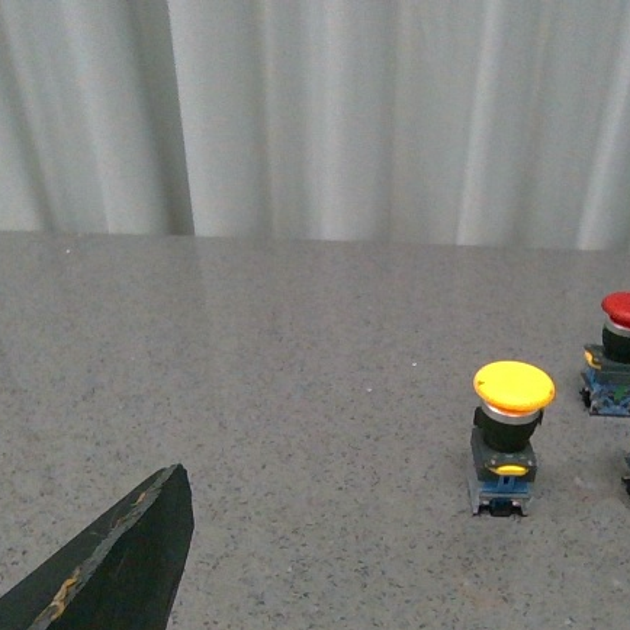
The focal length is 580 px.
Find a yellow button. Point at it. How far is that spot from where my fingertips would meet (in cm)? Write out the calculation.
Where the fingertips would meet: at (408, 479), depth: about 10.2 cm
Yellow button: at (511, 385), depth: about 27.7 cm
Forward = object depth - fingertip depth = 27.7 - 10.2 = 17.5 cm
Right of the fingertips: about 6.4 cm
Down from the fingertips: about -0.8 cm
Distance = sqrt(forward^2 + right^2 + down^2) = sqrt(17.5^2 + 6.4^2 + (-0.8)^2) = 18.7 cm
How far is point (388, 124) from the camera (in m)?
0.642
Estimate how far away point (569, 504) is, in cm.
31.1
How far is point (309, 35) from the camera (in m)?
0.594
